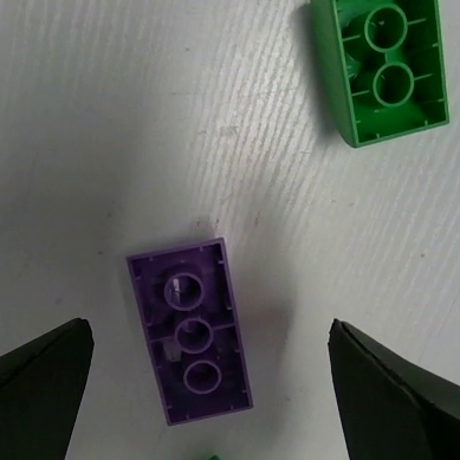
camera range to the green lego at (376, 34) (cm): 14
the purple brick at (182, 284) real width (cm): 3
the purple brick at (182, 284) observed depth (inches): 6
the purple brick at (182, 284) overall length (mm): 62
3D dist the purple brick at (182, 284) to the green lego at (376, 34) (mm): 100
